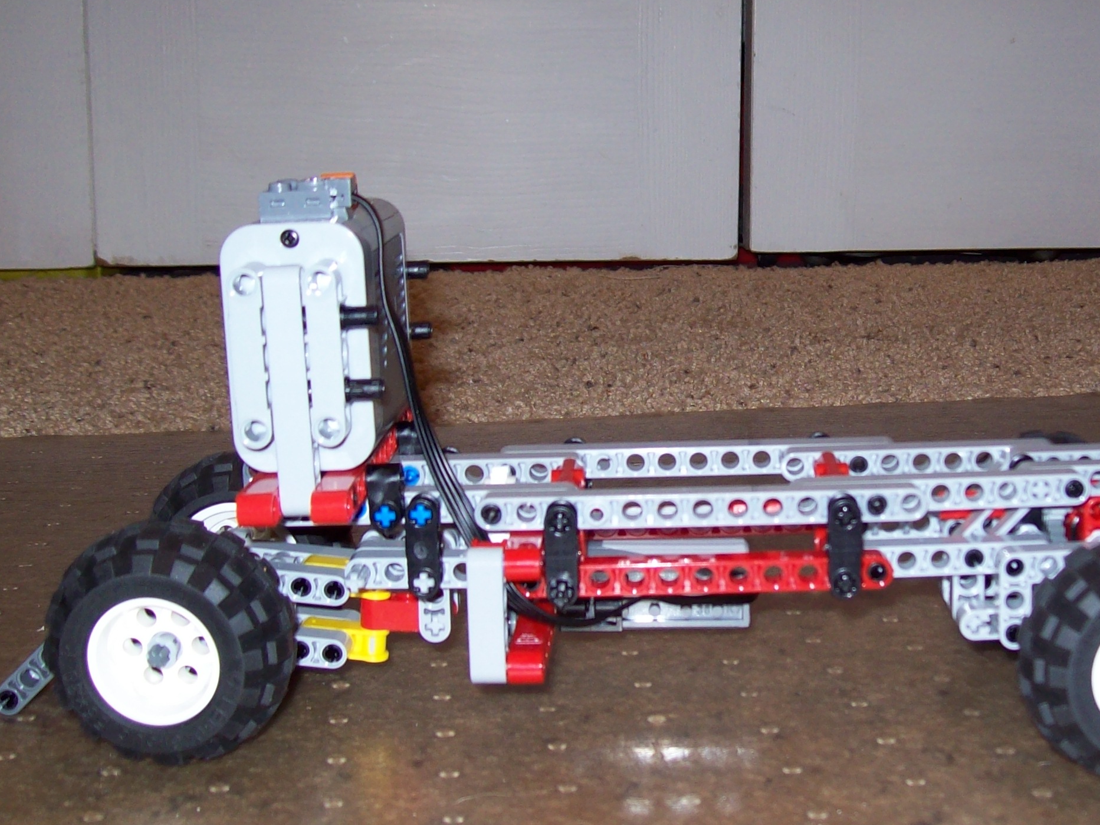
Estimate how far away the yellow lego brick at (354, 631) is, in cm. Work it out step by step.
Edge pixels: (300, 618), (388, 654)
Actual span ≈ 2.3 cm
Span in pixels = √((388 - 300)² + (654 - 618)²) = 95 px
Focal length ≈ 1750 px
Depth = focal length × actual span / span in pixels = 1750 × 2.3 / 95 = 42.4 cm
